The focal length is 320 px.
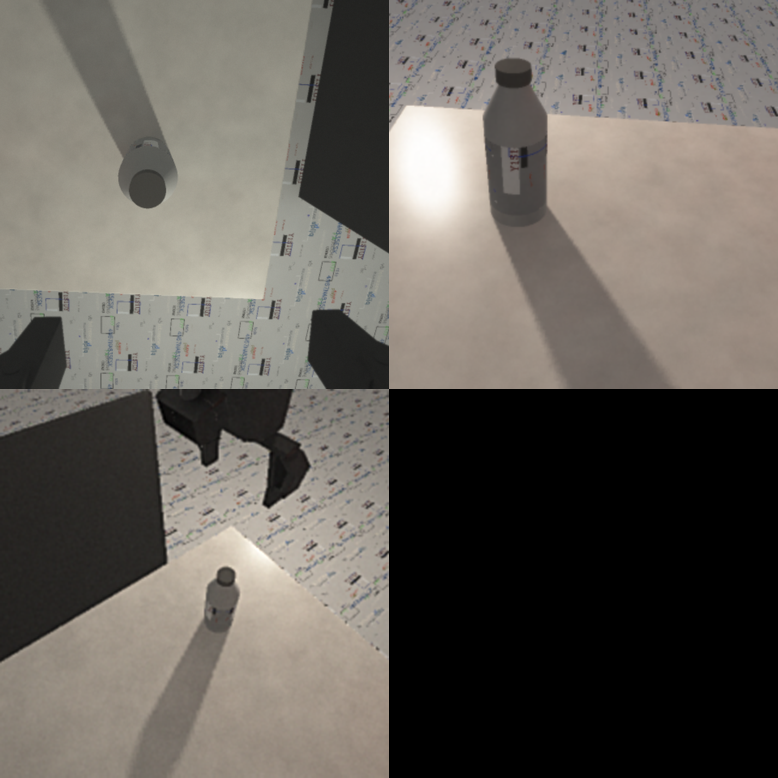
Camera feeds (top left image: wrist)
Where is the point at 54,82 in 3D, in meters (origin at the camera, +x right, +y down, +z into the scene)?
(-0.166, -0.132, 0.361)

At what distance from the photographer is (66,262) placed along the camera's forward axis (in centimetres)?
42.3

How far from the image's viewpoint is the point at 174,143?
0.40m

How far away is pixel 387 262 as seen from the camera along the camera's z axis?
1.25 m

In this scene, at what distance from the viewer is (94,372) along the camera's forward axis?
4.011 feet

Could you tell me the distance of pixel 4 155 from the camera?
14.72 inches

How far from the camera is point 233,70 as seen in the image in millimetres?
387

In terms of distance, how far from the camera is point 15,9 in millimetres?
335

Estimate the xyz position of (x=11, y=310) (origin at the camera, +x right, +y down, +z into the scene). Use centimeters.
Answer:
(-67.6, 42.7, 110.4)

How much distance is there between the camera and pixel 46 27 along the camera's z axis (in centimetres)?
34.4

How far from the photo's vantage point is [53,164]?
38.6 centimetres

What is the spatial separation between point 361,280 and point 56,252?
1.17m

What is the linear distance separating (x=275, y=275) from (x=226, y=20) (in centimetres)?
99.8

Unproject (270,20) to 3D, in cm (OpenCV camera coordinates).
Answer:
(8.4, -19.8, 37.8)
